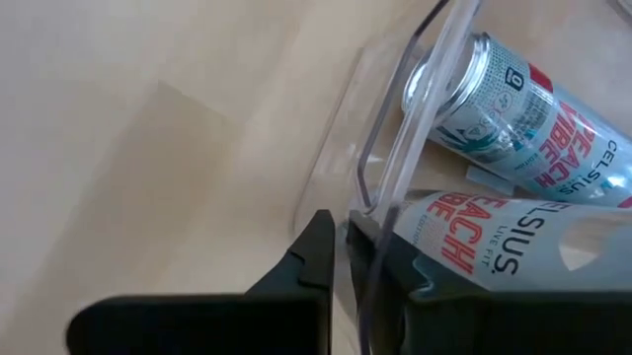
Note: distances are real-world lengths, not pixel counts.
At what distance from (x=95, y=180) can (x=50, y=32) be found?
6.7 centimetres

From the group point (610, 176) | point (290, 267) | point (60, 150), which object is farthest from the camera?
point (610, 176)

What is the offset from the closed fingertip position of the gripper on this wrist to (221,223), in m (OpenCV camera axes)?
(-0.058, 0.005, 0.057)

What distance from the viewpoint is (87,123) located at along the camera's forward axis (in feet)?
0.474

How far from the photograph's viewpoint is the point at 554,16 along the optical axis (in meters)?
0.241

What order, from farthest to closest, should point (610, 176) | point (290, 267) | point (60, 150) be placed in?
point (610, 176) > point (60, 150) > point (290, 267)

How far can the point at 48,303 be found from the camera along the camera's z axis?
0.470 feet

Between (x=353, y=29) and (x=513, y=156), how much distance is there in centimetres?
11.3

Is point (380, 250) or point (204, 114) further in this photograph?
point (204, 114)

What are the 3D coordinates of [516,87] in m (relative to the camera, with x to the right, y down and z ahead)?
(0.098, -0.044, 0.154)

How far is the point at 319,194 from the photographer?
178mm

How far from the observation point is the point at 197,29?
0.516 ft

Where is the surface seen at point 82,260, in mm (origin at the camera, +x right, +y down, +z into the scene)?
(-106, 38, 146)

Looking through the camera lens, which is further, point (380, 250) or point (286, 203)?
point (286, 203)

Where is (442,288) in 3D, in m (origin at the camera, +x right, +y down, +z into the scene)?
(0.024, 0.021, 0.060)

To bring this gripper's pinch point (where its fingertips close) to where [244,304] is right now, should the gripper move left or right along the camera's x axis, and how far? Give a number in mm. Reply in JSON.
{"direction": "left", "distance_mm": 18}

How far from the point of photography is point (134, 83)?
0.150 meters

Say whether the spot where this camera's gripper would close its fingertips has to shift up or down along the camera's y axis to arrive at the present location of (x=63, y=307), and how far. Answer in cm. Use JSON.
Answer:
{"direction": "down", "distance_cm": 4.0}

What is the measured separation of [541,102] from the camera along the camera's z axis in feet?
0.522

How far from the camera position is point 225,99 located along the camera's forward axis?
0.162m

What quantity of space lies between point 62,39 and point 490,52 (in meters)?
0.194

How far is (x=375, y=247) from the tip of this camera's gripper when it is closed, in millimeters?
28

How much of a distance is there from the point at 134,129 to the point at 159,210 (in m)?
0.040

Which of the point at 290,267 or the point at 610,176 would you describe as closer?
the point at 290,267

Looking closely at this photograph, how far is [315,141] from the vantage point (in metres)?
0.178

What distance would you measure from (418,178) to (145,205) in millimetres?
162

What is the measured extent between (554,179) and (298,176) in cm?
13.9
